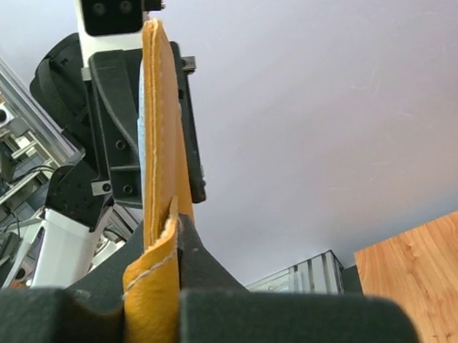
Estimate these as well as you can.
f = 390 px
<question>I'd like the distance from the camera to the leather at [150, 279]. Report lengths in cm.</question>
<answer>7.8 cm</answer>
<question>Work out how far left or right the leather at [150, 279] is from the claw. Report lengths in cm.</question>
<answer>0.1 cm to the left</answer>
